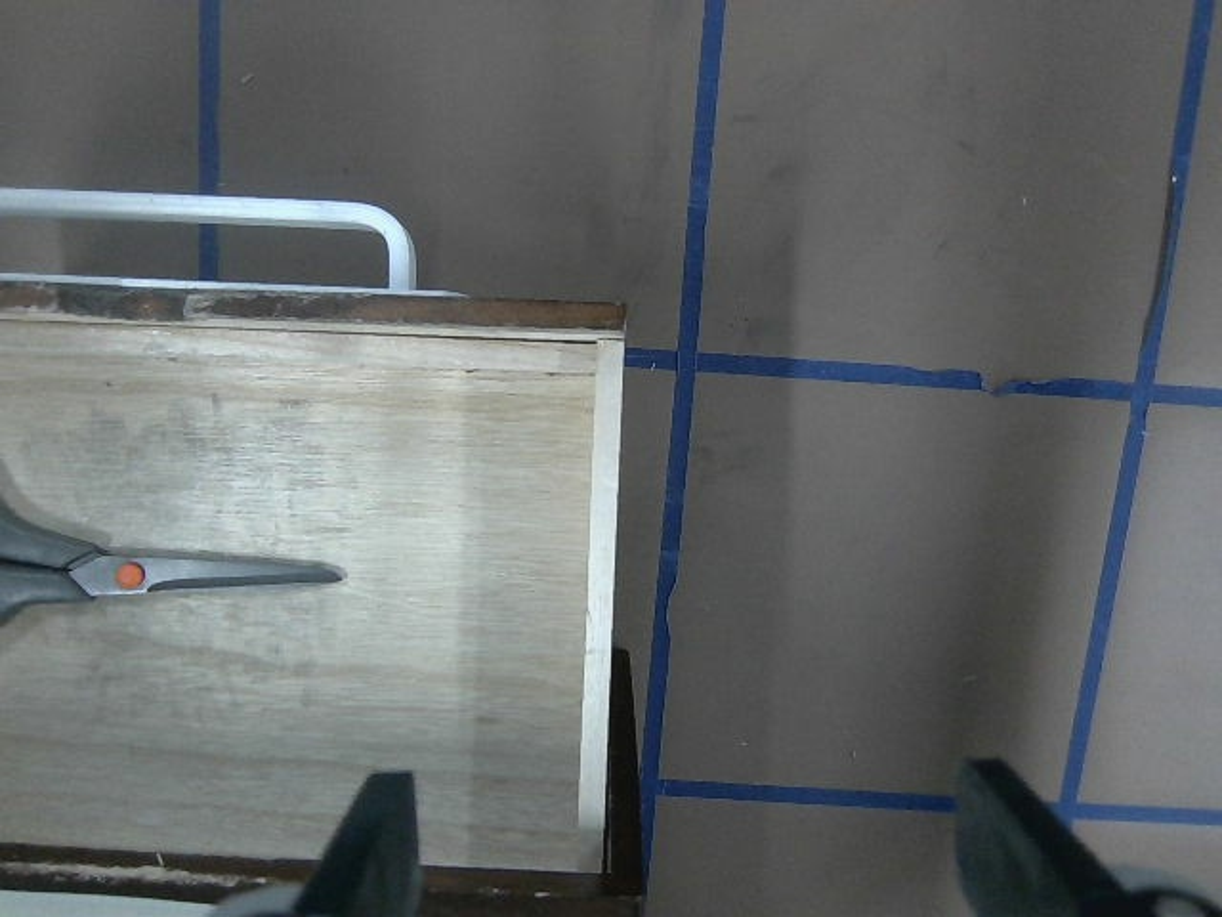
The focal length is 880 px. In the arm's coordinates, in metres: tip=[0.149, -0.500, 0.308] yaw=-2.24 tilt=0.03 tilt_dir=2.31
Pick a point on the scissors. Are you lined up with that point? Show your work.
Scissors: at (44, 564)
Spot straight below the gripper: (642, 497)
Offset right in the image ≈ -0.238 m
Offset up in the image ≈ -0.002 m
Image right, in the arm's axes = (cos(yaw), sin(yaw)) = (cos(-2.24), sin(-2.24)) = (-0.620, -0.784)
Image up, in the arm's axes = (-sin(yaw), cos(yaw)) = (0.784, -0.620)
Move = offset right · image right + offset up · image up = -0.238 · (-0.620, -0.784) + (-0.002) · (0.784, -0.620) = (0.146, 0.188) m
New position = tip + move = (0.149, -0.500) + (0.146, 0.188) = (0.295, -0.312) m
Length of the move = √(0.146² + 0.188²) = 0.238 m
Lined up (within 0.02 m)? 0.238 ≥ 0.02, so no
